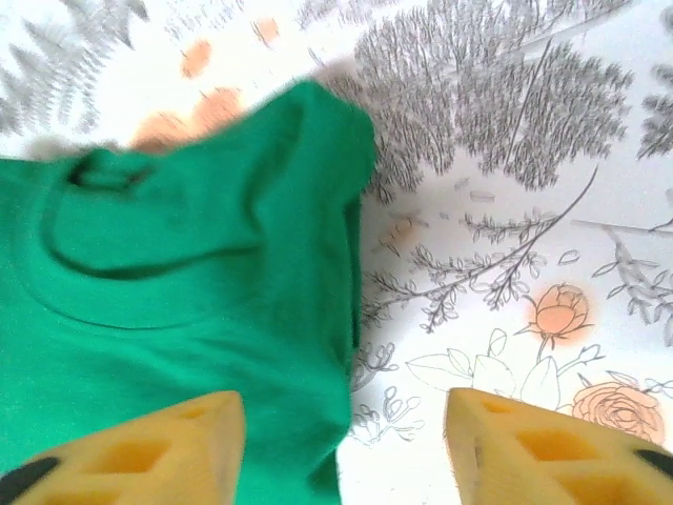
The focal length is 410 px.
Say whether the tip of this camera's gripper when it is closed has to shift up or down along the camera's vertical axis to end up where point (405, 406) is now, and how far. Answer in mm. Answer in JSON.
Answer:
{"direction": "down", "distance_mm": 26}

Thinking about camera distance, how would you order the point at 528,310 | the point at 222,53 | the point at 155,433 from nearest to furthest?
the point at 155,433, the point at 528,310, the point at 222,53

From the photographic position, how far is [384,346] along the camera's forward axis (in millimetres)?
169

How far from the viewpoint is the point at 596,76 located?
6.05 inches

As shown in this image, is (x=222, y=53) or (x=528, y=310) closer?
(x=528, y=310)

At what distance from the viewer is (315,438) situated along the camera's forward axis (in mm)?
139

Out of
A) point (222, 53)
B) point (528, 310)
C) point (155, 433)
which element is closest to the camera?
point (155, 433)

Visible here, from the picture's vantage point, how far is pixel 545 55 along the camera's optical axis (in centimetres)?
16.1

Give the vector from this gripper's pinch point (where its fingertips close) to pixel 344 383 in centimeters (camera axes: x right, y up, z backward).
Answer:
(0.0, -0.9, -4.8)

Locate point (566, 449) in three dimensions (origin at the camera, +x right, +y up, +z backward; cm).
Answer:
(4.0, -3.5, -7.1)

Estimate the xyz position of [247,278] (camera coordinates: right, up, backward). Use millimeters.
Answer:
(-33, -9, -146)

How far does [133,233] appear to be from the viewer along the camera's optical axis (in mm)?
160

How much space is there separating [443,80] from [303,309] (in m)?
0.114

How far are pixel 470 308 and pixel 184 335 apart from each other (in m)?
0.107

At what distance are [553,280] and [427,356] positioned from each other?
5.5 cm

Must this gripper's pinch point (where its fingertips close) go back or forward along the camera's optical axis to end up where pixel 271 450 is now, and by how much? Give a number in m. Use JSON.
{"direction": "forward", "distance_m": 0.044}

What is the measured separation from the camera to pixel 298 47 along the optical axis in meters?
0.203

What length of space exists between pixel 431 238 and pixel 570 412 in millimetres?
80

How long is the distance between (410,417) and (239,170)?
0.383 feet

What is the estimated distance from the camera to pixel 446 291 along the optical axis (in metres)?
0.163

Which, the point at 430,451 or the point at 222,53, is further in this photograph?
the point at 222,53

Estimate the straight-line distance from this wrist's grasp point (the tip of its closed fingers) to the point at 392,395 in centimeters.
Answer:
7.8

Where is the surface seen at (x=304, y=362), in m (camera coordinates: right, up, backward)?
(-0.012, -0.038, -0.140)

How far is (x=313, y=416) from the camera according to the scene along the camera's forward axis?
0.140 meters

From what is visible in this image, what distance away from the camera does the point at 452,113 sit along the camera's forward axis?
0.563 ft

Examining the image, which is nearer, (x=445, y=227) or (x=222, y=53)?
(x=445, y=227)

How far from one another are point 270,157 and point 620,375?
147mm
